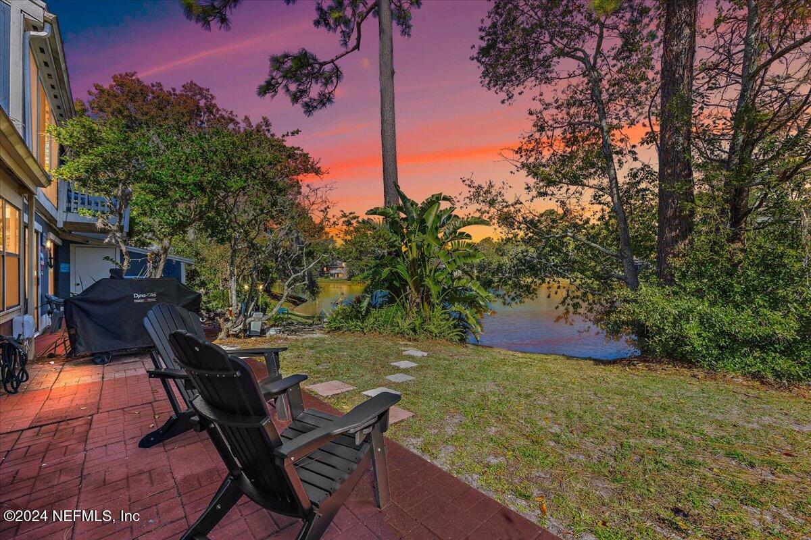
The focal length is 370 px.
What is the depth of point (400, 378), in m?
4.688
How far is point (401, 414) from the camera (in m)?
3.404
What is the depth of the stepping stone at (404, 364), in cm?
539.8
